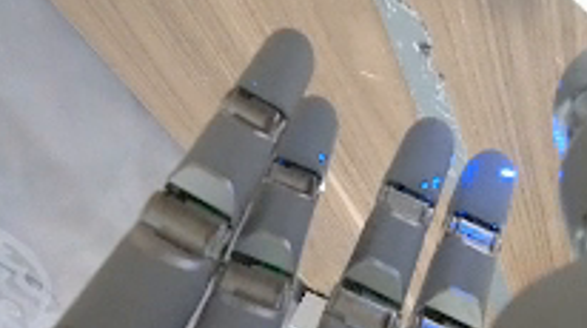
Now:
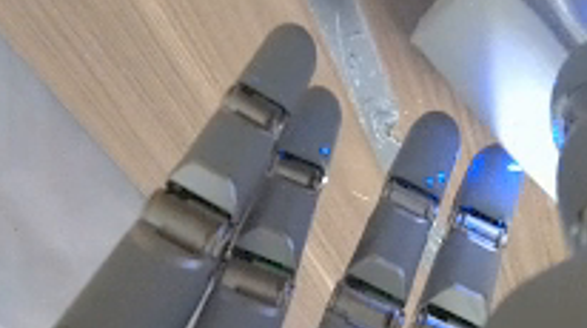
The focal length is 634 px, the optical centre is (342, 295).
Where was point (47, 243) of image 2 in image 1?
[48, 153]
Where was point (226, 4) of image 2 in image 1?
out of view
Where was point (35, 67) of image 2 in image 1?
out of view
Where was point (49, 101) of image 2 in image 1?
out of view
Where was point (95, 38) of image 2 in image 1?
out of view
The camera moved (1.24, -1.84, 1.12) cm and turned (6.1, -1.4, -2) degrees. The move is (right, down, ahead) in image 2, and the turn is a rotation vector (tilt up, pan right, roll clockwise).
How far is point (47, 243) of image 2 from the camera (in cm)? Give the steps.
In image 1: (48, 153)
Lens distortion: small, but non-square pixels can throw off triangulation
Estimated depth ≈ 40.8 cm
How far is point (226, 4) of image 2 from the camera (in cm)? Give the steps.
In image 1: out of view, so can't triangulate
Estimated depth ≈ 20.7 cm
